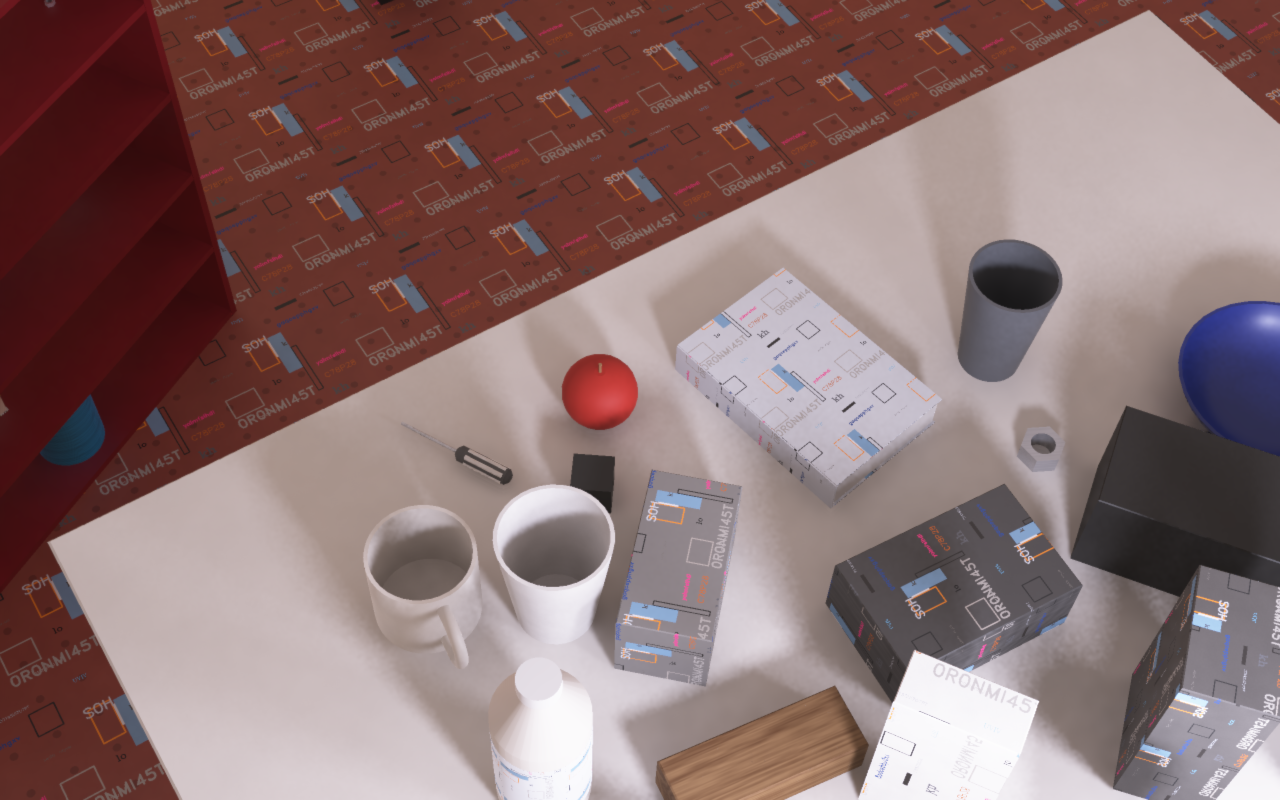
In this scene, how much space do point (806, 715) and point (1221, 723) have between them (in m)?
0.281

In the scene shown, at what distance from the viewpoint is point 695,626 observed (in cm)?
121.0

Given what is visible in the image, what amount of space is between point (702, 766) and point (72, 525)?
3.969 ft

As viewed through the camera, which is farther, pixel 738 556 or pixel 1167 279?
pixel 1167 279

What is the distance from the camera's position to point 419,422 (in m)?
1.392

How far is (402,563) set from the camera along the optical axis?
1.309m

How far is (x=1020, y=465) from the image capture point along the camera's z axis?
54.52 inches

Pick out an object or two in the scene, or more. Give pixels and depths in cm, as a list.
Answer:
- block (594, 477): 132.9 cm
- book (807, 386): 138.1 cm

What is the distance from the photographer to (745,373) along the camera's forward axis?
1.387m

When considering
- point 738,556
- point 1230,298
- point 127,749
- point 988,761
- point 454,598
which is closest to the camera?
point 988,761

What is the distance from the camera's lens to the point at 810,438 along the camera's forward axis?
4.438 feet

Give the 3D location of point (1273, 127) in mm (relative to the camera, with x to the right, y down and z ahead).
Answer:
(599, -258, 1607)

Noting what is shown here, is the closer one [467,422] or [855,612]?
[855,612]

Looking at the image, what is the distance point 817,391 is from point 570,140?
1227 millimetres

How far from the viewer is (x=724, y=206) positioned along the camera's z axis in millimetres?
2455

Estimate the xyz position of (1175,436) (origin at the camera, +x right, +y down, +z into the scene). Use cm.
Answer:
(40.9, 2.8, 129.7)

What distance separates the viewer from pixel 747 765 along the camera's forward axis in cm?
119.0

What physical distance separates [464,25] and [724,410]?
142.4 cm
